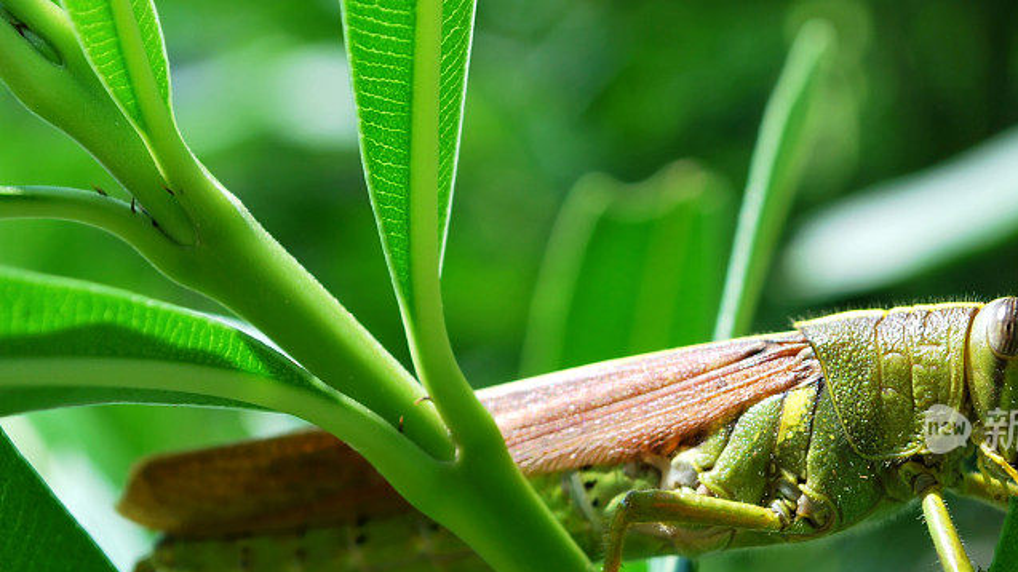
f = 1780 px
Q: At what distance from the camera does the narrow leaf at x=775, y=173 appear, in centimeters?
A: 14.0 centimeters
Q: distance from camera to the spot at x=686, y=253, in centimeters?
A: 16.1 centimeters
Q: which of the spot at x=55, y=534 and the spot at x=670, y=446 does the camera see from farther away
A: The spot at x=670, y=446
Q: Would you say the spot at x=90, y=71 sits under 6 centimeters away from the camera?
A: No
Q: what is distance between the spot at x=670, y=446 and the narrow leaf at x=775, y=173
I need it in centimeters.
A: 2.3 centimeters
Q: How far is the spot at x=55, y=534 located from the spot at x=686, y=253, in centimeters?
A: 7.2 centimeters
